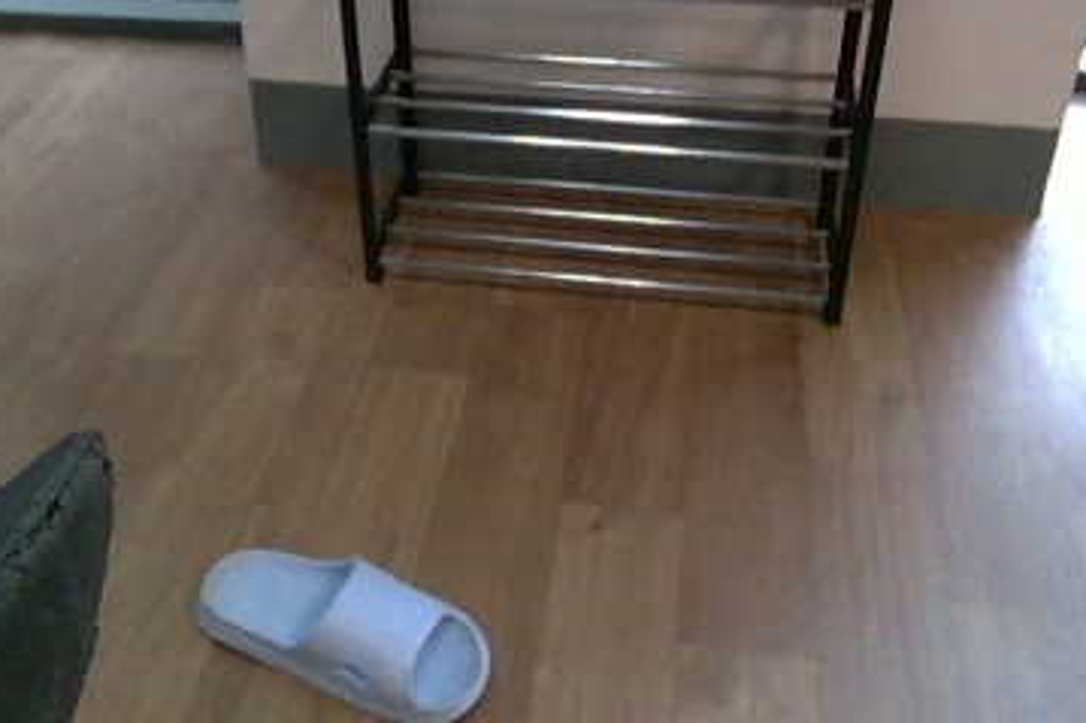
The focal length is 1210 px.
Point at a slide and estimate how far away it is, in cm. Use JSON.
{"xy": [349, 633], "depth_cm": 77.4}
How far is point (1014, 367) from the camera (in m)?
1.07
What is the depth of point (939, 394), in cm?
103.3
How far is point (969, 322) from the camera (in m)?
1.12
